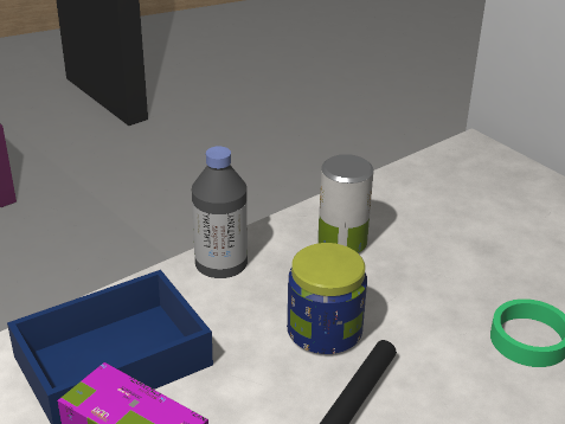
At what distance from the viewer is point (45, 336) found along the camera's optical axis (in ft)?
3.33

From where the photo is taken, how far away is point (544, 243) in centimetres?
121.1

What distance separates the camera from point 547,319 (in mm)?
1069

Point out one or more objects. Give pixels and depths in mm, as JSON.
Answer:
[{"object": "bin", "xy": [111, 339], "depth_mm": 1035}, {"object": "can", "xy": [345, 201], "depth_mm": 1125}]

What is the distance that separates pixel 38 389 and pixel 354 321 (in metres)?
0.35

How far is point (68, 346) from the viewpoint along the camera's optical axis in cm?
102.4

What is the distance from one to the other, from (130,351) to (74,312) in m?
0.08

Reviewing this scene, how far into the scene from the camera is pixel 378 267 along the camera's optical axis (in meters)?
1.16

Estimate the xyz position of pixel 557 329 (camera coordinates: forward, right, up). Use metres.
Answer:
(1.061, 0.326, -0.140)

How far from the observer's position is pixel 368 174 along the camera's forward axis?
3.676 feet

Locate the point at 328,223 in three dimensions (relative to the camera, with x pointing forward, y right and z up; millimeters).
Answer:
(1153, 59, -15)

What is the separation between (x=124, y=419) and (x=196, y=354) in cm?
16.0

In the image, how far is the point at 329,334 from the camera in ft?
3.28

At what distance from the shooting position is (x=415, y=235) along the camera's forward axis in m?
1.22
